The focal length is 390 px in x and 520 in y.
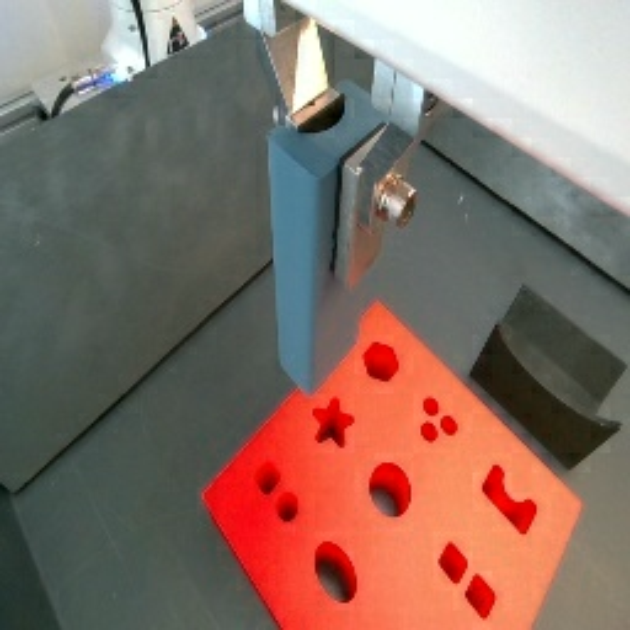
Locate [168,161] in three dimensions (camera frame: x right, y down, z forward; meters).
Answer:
(-0.151, -0.128, 0.417)

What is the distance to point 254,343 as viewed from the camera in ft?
1.465

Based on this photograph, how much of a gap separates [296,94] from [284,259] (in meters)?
0.045

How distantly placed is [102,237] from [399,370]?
31.2 centimetres

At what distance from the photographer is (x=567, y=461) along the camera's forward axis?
1.264ft

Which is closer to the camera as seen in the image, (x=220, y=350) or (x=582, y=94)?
(x=582, y=94)

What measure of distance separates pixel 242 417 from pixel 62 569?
0.605 feet

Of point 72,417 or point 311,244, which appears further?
point 72,417

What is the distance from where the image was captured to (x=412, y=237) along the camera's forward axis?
0.532 metres

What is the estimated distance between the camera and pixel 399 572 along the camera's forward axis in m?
0.296

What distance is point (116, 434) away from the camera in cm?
39.1

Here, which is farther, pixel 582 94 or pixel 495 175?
pixel 495 175

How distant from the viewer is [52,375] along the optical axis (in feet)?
1.202

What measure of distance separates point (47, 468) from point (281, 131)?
383mm

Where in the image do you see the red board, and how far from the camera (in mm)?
[394,505], 359 mm

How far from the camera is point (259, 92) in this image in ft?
1.554

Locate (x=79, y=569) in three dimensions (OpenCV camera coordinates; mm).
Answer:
(-200, 166, 335)

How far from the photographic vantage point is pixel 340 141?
0.125 meters
